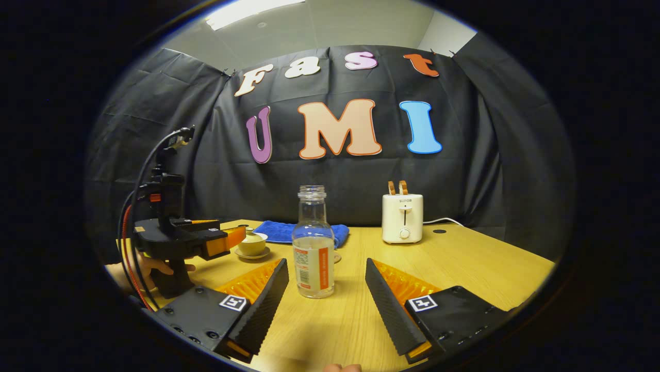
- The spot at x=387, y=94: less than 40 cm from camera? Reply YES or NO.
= NO
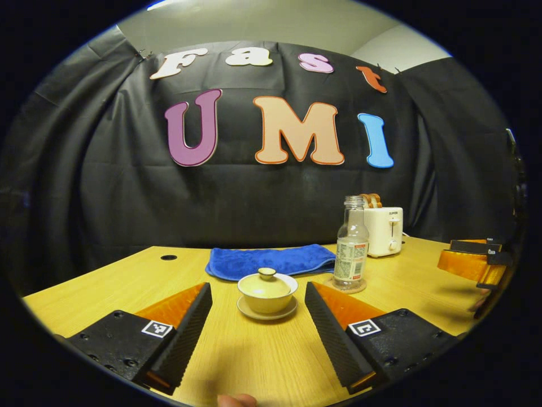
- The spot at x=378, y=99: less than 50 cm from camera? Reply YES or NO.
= NO
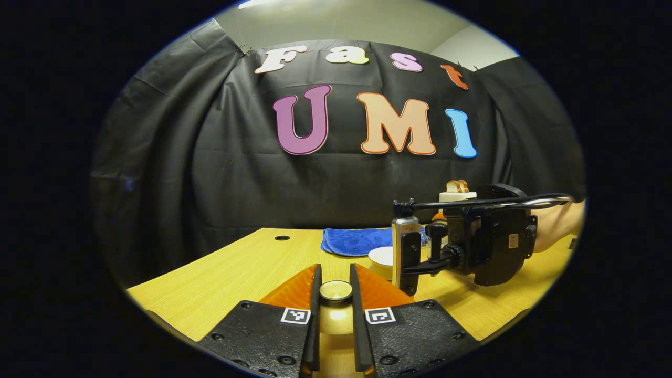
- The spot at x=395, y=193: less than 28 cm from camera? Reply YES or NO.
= NO
